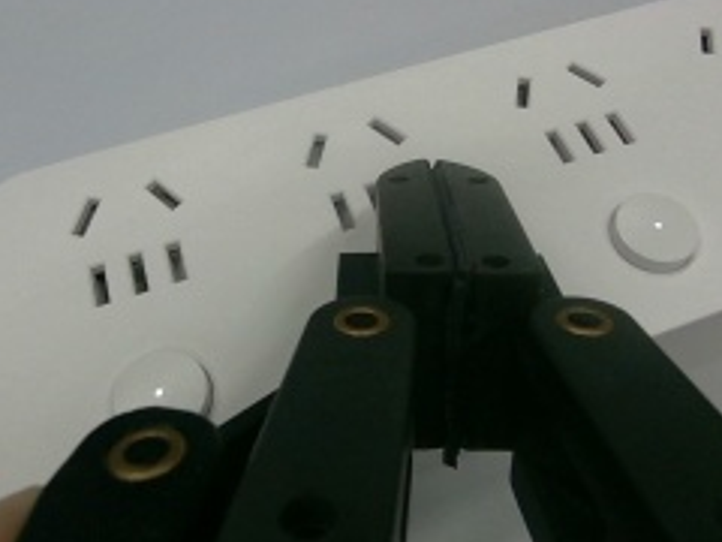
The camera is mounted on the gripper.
If you measured from the camera, would the power strip at (530,176) or pixel (302,353) be closer? Answer: Pixel (302,353).
is pixel (248,61) behind pixel (10,188) depth-wise Answer: Yes.
Which object has the greater depth, pixel (488,395) or pixel (717,149)? Answer: Pixel (717,149).
